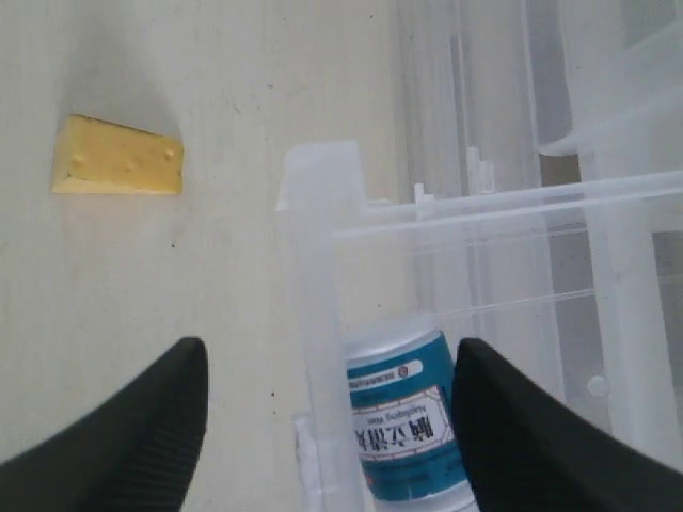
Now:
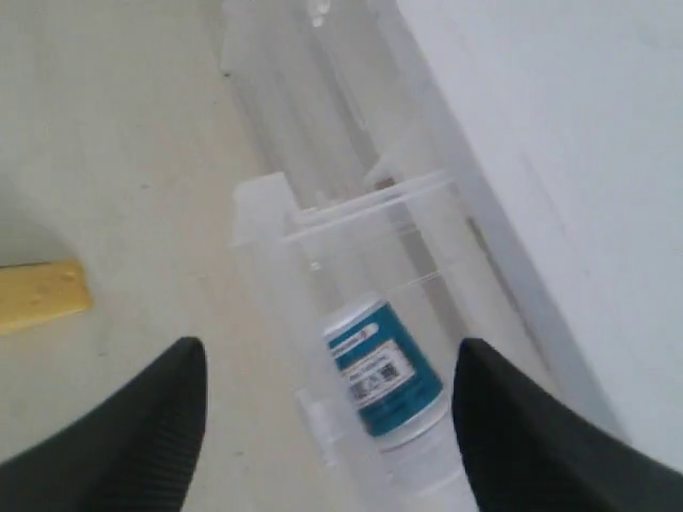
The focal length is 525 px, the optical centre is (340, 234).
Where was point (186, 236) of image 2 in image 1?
[295, 152]
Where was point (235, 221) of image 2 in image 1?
[349, 153]
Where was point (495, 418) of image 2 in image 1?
on the gripper
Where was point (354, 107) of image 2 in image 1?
[563, 58]
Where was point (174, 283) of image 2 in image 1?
[268, 198]
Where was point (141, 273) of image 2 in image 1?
[239, 176]
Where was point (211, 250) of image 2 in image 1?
[316, 176]
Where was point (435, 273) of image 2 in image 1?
[588, 291]
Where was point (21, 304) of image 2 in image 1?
[114, 168]
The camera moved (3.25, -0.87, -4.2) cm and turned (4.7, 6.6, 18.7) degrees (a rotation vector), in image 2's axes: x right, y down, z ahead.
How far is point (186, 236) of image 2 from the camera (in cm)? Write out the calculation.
In image 1: (295, 152)
Lens distortion: small
With the camera's turn undone = (295, 152) rotated by (-4.7, -6.6, -18.7) degrees = (217, 223)
Parallax in x = 217 − 186 = 31 px
Pixels from centre = 217 − 340 = -123 px
Depth = (focal length × move right − pixels from centre × move ahead) / parallax = (525 × 3.25 − (-123) × (-4.2)) / 31 = (1706.25 − 516.6) / 31 = 1189.65 / 31 = 38.4 cm
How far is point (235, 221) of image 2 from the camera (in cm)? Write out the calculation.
In image 1: (349, 153)
Lens distortion: small
With the camera's turn undone = (349, 153) rotated by (-4.7, -6.6, -18.7) degrees = (270, 207)
Parallax in x = 270 − 235 = 35 px
Pixels from centre = 270 − 340 = -70 px
Depth = (focal length × move right − pixels from centre × move ahead) / parallax = (525 × 3.25 − (-70) × (-4.2)) / 35 = (1706.25 − 294) / 35 = 1412.25 / 35 = 40.4 cm
